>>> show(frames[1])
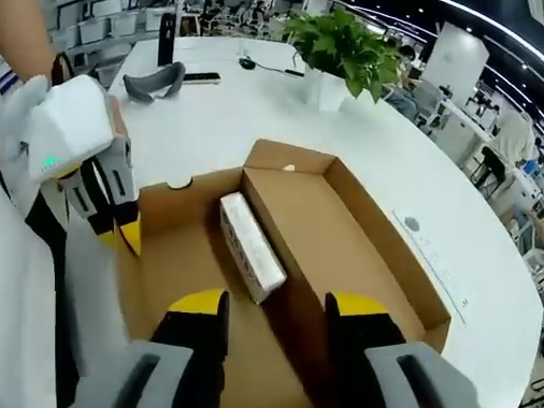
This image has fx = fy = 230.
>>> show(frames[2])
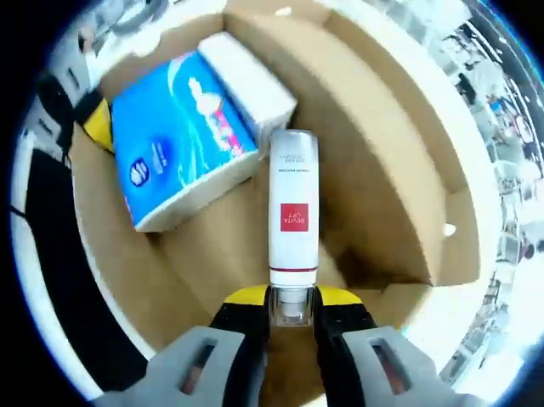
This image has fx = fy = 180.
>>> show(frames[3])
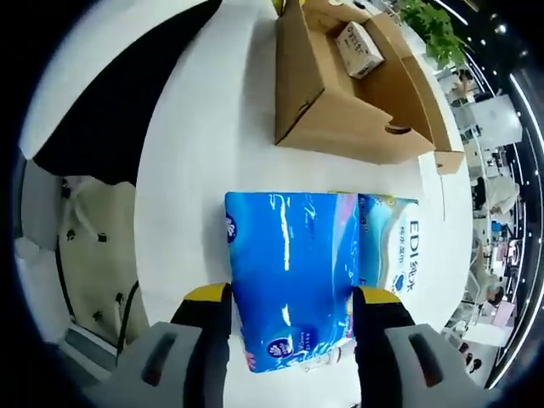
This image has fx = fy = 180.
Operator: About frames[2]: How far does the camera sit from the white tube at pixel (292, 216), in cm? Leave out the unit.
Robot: 9.5
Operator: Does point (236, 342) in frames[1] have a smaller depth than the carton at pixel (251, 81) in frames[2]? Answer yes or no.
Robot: No.
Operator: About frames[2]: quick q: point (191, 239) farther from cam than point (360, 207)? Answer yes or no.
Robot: Yes.
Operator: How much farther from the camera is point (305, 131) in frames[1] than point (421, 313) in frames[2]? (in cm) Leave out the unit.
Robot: 45.2
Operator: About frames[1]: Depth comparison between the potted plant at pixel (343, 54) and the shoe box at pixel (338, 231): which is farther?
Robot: potted plant
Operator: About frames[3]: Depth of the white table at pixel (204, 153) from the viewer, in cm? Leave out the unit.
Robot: 14.3
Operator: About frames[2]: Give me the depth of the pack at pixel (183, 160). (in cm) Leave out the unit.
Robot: 9.0
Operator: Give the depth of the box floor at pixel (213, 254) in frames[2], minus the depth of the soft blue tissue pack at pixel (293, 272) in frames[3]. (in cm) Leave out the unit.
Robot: 4.2
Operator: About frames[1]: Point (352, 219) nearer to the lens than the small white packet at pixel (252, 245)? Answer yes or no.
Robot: No.
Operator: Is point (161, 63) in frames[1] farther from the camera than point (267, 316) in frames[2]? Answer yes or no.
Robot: Yes.
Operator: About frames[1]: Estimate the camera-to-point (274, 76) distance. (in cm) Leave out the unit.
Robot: 78.1
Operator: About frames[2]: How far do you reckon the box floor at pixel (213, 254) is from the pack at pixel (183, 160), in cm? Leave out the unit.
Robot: 8.7
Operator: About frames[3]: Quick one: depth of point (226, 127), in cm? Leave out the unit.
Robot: 15.1
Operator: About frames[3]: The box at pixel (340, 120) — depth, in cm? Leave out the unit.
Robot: 11.4
